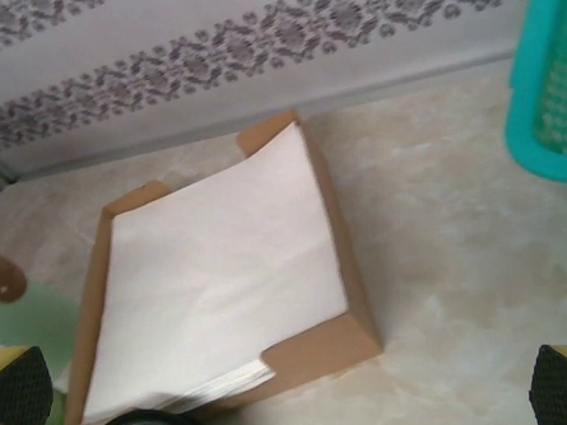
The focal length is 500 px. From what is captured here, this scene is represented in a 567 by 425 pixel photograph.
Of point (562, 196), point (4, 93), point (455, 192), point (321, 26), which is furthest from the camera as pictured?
point (4, 93)

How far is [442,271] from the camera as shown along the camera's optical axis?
333 millimetres

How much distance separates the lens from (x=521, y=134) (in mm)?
236

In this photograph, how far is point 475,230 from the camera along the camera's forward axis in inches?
13.33

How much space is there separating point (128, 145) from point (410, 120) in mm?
410

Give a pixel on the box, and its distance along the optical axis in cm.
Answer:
[219,279], 37.2 cm

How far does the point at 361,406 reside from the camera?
12.09 inches

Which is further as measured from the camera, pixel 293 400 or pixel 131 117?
pixel 131 117

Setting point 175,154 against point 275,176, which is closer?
point 275,176

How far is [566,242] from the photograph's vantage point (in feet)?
1.00

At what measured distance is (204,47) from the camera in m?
0.52

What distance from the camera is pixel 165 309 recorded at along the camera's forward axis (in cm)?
37.9

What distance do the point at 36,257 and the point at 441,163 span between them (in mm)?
475

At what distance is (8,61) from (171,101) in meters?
0.21

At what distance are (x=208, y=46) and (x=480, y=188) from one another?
0.32 metres

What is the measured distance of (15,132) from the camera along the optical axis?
0.72 m

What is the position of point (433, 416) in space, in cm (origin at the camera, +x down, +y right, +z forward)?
(11.4, 8.4, 28.4)

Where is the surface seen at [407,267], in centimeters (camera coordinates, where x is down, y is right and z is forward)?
(3.8, 8.5, 34.8)
